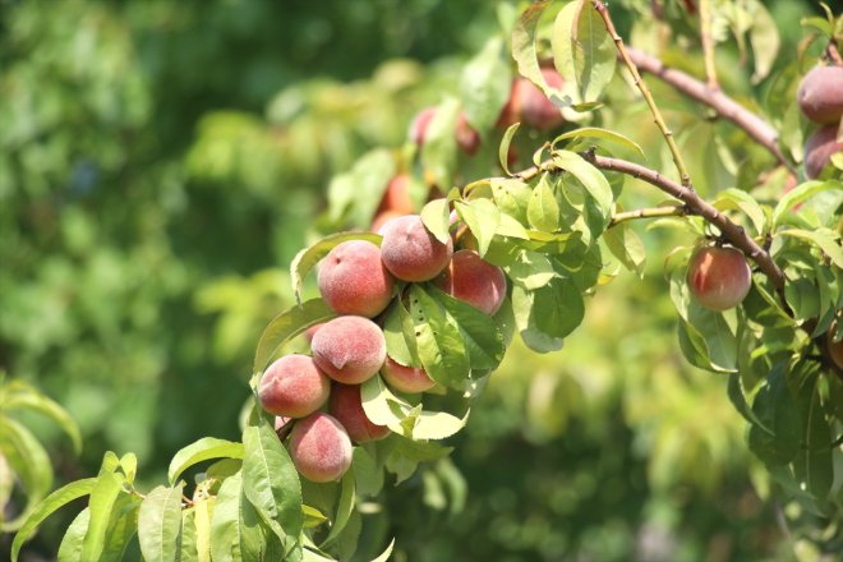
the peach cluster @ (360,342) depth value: 1.37 m.
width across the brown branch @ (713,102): 0.02 m.
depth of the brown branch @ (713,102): 1.83 m.
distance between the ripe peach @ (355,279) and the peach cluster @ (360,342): 0.05 m.
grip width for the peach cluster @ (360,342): 0.12 m.
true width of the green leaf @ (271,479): 0.04 m.
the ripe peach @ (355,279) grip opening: 0.06 m.
